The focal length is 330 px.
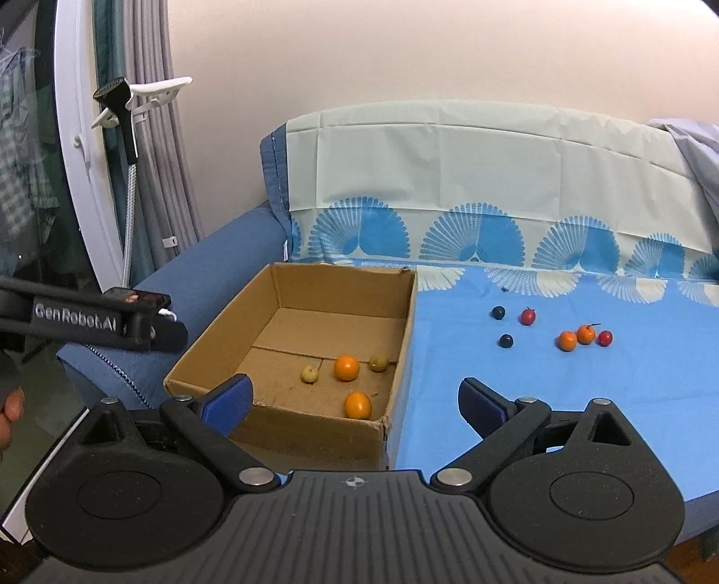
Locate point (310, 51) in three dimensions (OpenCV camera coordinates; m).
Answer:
(-0.136, -0.739, 0.793)

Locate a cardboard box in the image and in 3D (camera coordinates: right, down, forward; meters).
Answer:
(407, 342), at (0.062, 0.050, 0.404)

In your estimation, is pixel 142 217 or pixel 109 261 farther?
pixel 109 261

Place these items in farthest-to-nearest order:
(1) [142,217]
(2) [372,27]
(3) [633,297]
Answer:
1. (1) [142,217]
2. (2) [372,27]
3. (3) [633,297]

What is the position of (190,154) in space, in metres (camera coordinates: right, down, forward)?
(-0.607, -0.536, 1.044)

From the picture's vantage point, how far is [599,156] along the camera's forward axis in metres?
0.63

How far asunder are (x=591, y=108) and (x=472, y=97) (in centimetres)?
37.3

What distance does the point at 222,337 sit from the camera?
0.48 m

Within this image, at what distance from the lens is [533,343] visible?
55.5cm

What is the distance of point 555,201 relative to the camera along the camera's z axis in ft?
2.32

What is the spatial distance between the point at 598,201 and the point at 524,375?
541mm

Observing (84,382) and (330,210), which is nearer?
(84,382)

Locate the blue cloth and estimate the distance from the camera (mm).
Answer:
(562,395), 439 mm

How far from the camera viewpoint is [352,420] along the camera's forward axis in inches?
11.95

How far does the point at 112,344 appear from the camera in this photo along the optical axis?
0.376 feet

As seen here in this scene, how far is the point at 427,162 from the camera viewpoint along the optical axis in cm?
75.0

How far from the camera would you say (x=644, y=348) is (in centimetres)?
47.9

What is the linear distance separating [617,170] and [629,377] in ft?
1.80

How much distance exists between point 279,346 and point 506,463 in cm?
53.5
